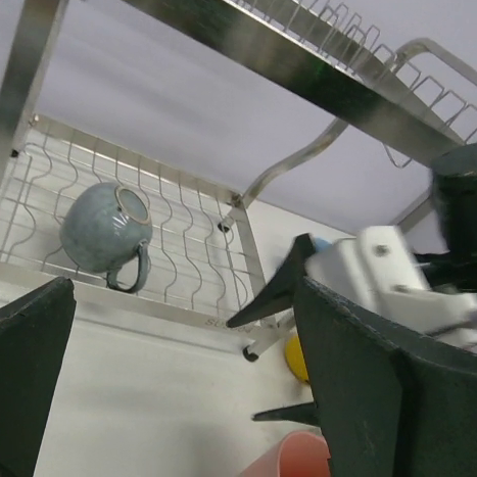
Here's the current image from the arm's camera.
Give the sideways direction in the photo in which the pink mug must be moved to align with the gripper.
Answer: left
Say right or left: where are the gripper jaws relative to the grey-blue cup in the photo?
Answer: right
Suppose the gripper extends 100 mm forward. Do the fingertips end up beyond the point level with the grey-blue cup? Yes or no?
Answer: no
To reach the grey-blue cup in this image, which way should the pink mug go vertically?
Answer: up
